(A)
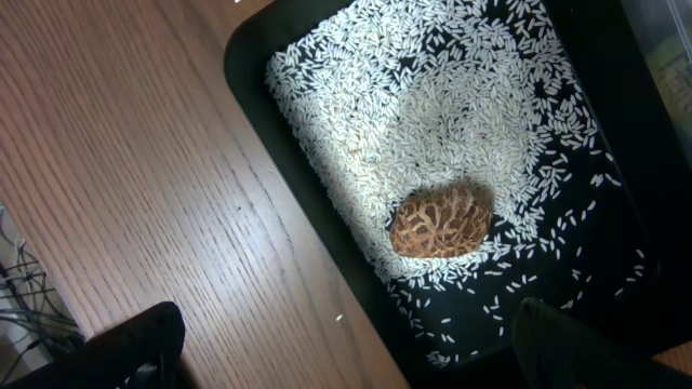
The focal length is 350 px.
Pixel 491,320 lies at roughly 243 mm from the camera.
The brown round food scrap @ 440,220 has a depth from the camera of 207 mm.
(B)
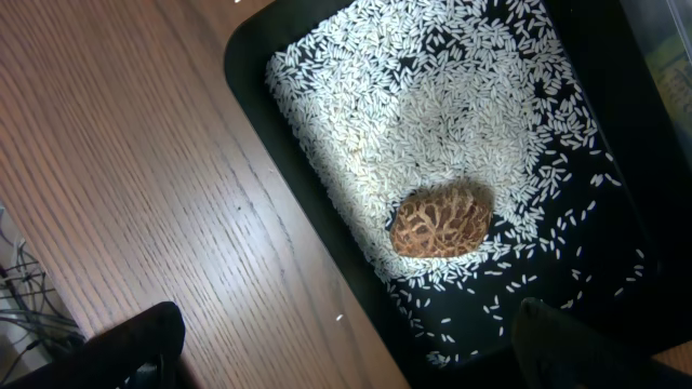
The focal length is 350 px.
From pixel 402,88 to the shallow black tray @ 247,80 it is 97 mm.
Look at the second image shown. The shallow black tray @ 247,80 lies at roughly 218 mm from the camera.
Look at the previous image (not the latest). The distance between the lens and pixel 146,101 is 231 mm.
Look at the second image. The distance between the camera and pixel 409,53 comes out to 212 mm.
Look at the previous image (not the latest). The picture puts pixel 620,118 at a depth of 205 mm.
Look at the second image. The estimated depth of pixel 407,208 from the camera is 216 mm.
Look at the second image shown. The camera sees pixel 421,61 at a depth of 212 mm.
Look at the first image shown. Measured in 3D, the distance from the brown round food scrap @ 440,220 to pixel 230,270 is 150 mm.
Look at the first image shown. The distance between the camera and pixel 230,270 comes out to 251 mm.
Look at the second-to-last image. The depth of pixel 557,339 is 77 mm.
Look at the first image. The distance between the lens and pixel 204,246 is 249 mm.
